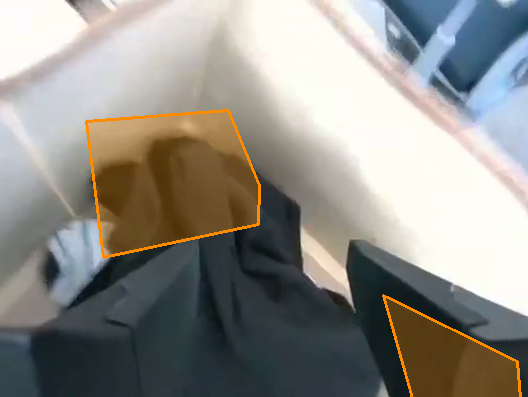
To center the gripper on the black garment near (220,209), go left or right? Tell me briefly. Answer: My answer: left.
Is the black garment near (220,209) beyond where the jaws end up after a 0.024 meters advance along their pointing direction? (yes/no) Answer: Yes
